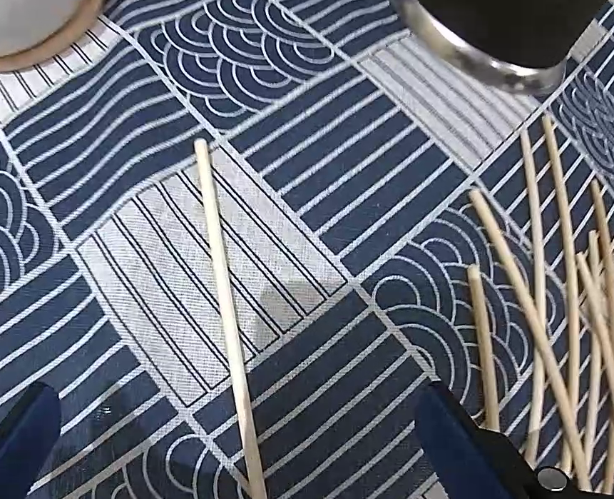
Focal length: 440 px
Which is nearest the camera out of the point at (x=146, y=28) and the point at (x=267, y=417)?
a) the point at (x=146, y=28)
b) the point at (x=267, y=417)
b
Using depth, how far is the point at (x=267, y=417) from the point at (x=344, y=393)?
a) 15 millimeters
b) 49 millimeters
c) 87 millimeters
d) 27 millimeters
d
What's the z-distance of the point at (x=48, y=178) from the camera?
a) 152 millimeters
b) 325 millimeters
a
How far off is the point at (x=48, y=178) from the point at (x=146, y=28)?
a) 88 millimeters
b) 62 millimeters
a
